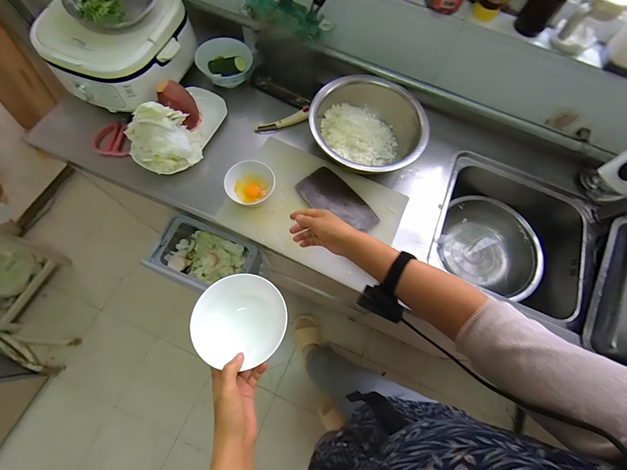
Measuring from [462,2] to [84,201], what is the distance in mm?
2026

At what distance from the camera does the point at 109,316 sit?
149.7 cm

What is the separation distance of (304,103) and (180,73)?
0.355 meters

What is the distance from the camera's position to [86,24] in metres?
0.743

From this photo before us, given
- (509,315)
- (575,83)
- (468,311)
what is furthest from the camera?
(575,83)

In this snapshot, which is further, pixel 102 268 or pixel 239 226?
pixel 102 268

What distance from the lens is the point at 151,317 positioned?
4.857ft

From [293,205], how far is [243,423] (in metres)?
0.471

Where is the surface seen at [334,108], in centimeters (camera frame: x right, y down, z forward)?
(6.2, -35.7, 79.7)

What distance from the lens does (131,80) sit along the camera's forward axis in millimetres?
730

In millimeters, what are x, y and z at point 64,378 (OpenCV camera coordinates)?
(-1282, 740, 1466)

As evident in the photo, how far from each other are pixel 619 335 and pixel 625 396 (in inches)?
24.58

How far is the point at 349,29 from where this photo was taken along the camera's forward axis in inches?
32.02

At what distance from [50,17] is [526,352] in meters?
1.207

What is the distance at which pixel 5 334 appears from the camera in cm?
155.3

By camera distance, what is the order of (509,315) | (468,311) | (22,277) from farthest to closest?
(22,277), (468,311), (509,315)

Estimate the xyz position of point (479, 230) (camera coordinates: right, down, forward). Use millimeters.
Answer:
(545, -14, 911)

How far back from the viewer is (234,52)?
85.4 cm

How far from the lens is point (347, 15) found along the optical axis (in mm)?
788

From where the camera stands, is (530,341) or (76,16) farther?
(76,16)

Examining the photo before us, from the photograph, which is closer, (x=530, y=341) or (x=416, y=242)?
(x=530, y=341)

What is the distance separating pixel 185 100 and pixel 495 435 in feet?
2.928

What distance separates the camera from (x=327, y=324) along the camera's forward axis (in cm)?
136.5
